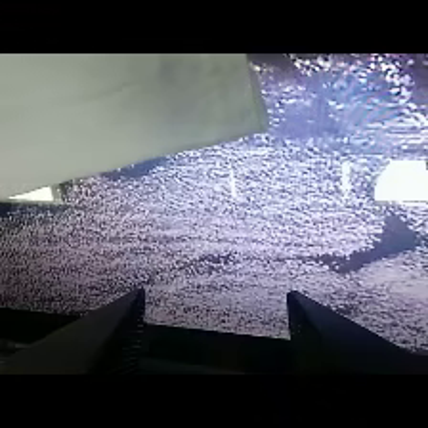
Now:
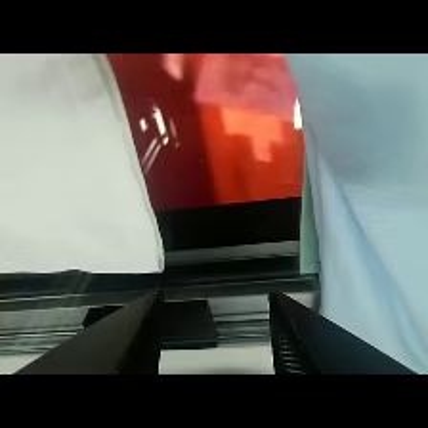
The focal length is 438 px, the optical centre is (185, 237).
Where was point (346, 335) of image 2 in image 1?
on the gripper
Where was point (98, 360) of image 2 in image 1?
on the gripper
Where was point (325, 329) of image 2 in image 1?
on the gripper
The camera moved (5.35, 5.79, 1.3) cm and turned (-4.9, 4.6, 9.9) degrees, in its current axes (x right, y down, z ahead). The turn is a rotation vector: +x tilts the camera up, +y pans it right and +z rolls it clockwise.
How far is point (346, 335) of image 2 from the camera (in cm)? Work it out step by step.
Same point in image 1: it moves with the camera, so can't triangulate
Depth ~ 12.4 cm
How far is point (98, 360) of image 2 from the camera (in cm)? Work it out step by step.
Same point in image 1: it moves with the camera, so can't triangulate
Depth ~ 10.4 cm
